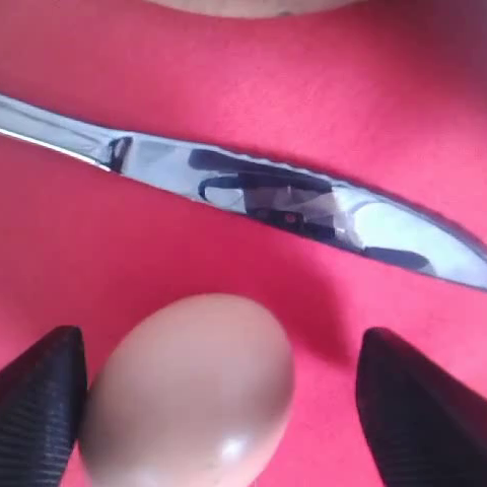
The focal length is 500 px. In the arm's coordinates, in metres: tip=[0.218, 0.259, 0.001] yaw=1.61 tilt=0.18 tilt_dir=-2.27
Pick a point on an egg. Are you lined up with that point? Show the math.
Egg: pixel (193, 390)
Spot straight below the gripper: (226, 364)
Error right in the picture ~ -0.005 m
Error up in the picture ~ 0.004 m
Picture right, in the arm's axes = (cos(yaw), sin(yaw)) = (cos(1.61), sin(1.61)) = (-0.039, 0.999)
Picture up, in the arm's axes = (-sin(yaw), cos(yaw)) = (-0.999, -0.039)
Move = error right * picture right + error up * picture up = -0.005 * (-0.039, 0.999) + 0.004 * (-0.999, -0.039) = (-0.004, -0.005) m
New position = tip + move = (0.218, 0.259) + (-0.004, -0.005) = (0.214, 0.254) m
Length of the move = sqrt((-0.004)**2 + (-0.005)**2) = 0.006 m
Lined up (within 0.02 m)? 0.006 < 0.02, so yes
